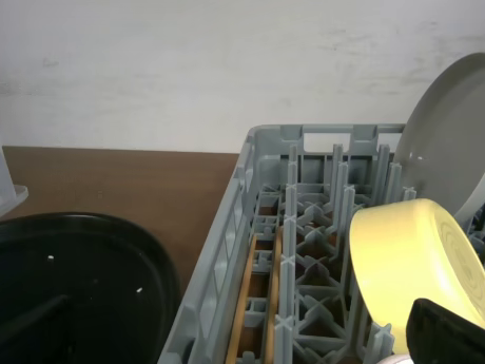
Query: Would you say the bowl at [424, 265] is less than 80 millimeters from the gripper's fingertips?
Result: No
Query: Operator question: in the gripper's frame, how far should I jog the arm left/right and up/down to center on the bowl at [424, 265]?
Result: 104 millimeters right and 50 millimeters down
